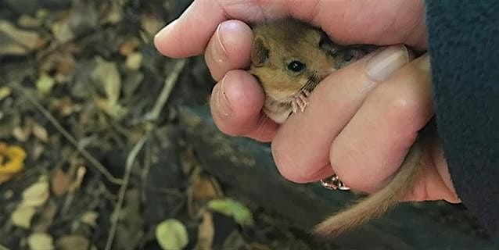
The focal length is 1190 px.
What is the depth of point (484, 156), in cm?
40.4
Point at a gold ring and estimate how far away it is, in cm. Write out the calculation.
Position in the image: (334, 183)
Endpoints: (321, 180), (349, 187)
Apparent size = √((349 - 321)² + (187 - 180)²) = 29 px
Actual size ≈ 1.3 cm
Distance from the camera = focal length × actual size / apparent size = 1190 × 1.3 / 29 = 53.3 cm
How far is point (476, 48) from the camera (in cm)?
40.0
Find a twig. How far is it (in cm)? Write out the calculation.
Position in the image: (68, 136)
Endpoints: (11, 83), (120, 183)
Apparent size = √((120 - 11)² + (183 - 83)²) = 148 px
Actual size ≈ 9.7 cm
Distance from the camera = focal length × actual size / apparent size = 1190 × 9.7 / 148 = 78.0 cm
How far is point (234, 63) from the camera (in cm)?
48.5
